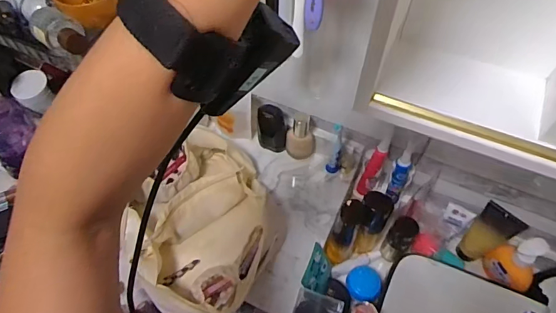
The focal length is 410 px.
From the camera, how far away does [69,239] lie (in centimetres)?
20.1

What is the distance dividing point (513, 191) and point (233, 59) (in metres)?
0.58

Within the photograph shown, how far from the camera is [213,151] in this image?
0.74 m

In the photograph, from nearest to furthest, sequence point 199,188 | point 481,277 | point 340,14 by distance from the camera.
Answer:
point 340,14 < point 199,188 < point 481,277

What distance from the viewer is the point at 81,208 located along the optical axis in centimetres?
20.2

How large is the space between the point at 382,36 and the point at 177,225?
433 millimetres

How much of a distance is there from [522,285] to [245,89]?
65.3 centimetres

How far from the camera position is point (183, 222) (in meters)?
0.65

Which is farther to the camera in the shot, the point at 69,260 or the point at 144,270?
the point at 144,270

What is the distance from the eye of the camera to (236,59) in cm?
21.2

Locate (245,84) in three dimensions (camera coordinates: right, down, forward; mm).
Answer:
(-20, -44, 246)

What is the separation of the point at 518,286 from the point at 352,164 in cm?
32.6

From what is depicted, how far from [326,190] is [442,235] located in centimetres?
21.0

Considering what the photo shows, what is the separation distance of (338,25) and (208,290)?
39.4 cm

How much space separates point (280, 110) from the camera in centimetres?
68.2

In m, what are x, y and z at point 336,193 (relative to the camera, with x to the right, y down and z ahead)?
(0.100, 0.063, 0.715)

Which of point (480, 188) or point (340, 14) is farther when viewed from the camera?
point (480, 188)

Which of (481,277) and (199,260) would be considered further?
(481,277)

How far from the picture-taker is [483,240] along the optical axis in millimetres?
717

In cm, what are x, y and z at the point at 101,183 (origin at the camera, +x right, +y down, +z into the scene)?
(-9.0, 1.3, 20.2)

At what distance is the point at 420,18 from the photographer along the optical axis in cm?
45.9

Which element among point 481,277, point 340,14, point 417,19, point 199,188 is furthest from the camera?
point 481,277

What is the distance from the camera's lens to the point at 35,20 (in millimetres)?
561
